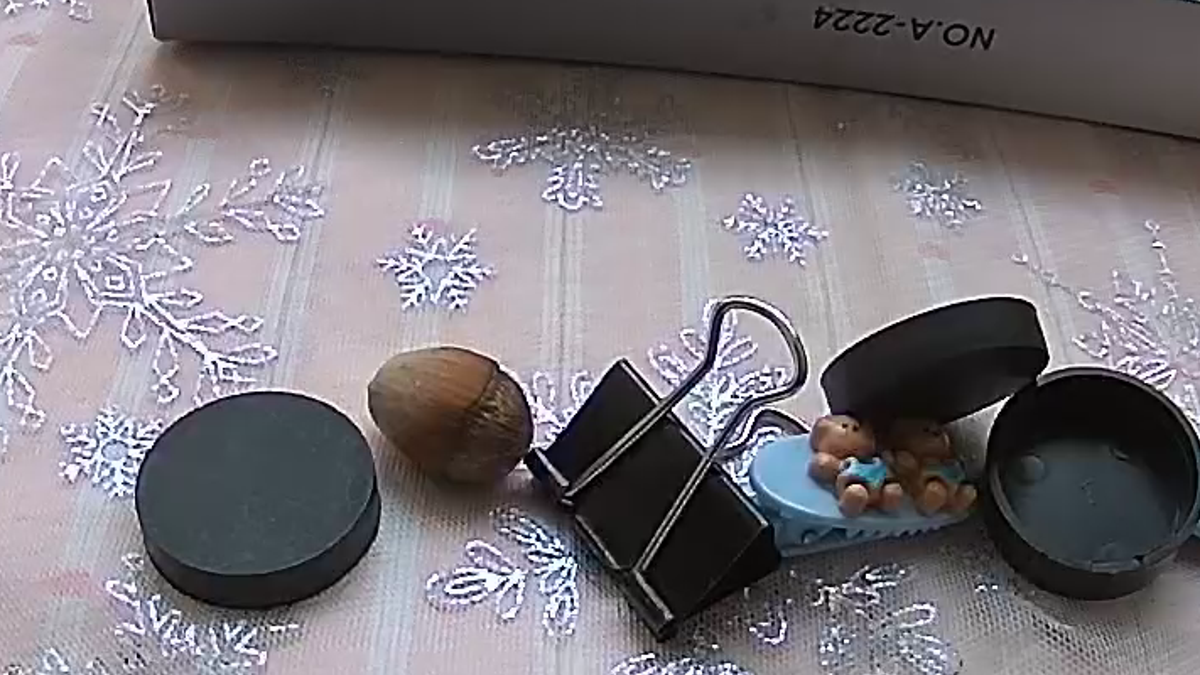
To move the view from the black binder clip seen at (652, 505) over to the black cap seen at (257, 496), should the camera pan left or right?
left
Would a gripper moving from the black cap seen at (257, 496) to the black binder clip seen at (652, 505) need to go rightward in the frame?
yes
